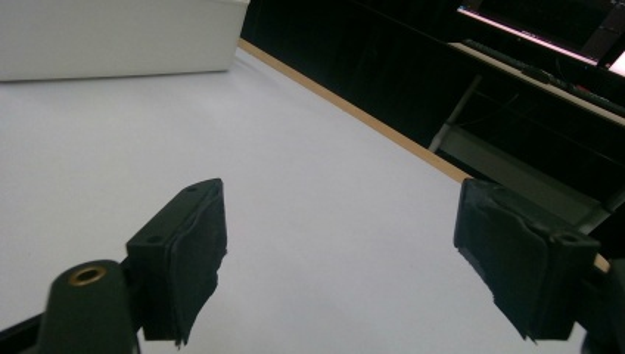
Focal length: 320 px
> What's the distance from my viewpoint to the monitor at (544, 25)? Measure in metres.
~1.317 metres
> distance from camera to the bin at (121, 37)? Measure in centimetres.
~30.8 centimetres
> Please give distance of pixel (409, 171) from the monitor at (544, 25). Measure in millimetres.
~1403 millimetres
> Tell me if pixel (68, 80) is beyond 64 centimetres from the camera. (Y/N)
N
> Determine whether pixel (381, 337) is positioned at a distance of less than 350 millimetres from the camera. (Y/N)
Y
